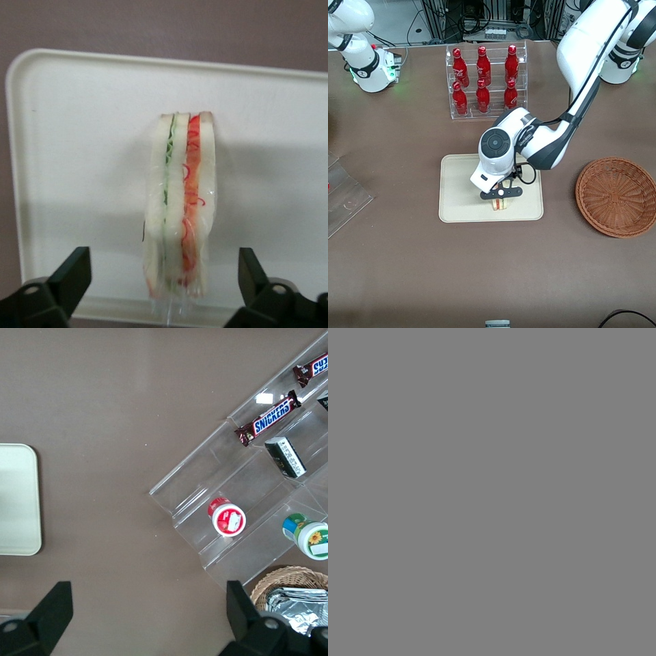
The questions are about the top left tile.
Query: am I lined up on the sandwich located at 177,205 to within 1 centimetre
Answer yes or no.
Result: No.
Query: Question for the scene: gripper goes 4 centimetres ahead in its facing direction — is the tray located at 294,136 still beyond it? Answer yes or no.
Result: Yes.
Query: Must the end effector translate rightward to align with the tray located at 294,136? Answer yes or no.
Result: Yes.
